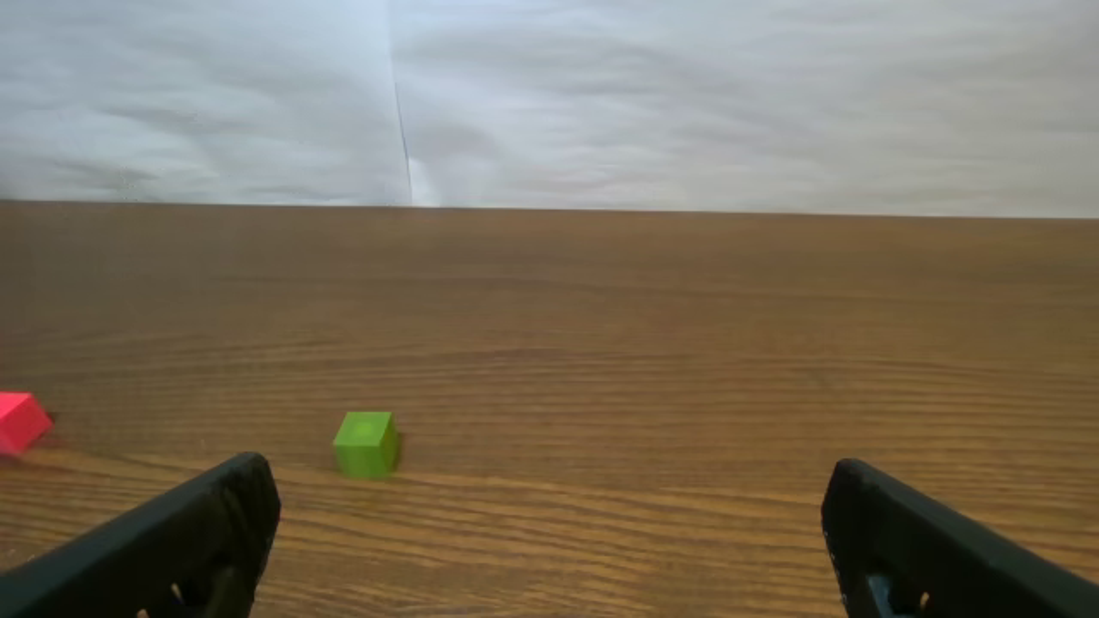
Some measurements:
In the real world, how wide is the green cube? Use a full sentence.
The real width of the green cube is roughly 1.4 in.

